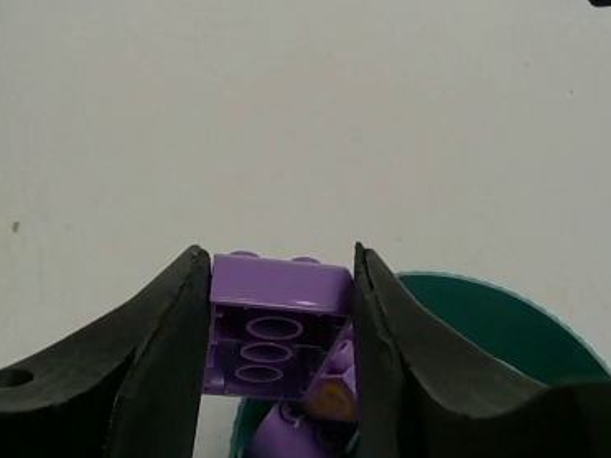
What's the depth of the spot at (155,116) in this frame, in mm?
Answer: The depth is 419 mm.
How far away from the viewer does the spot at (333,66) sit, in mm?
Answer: The spot at (333,66) sits about 460 mm away.
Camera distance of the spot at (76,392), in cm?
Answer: Roughly 6.9 cm.
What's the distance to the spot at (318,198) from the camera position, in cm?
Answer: Looks like 39.3 cm.
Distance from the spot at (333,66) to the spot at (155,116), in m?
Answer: roughly 0.132 m
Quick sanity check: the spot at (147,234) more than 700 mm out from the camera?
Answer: no
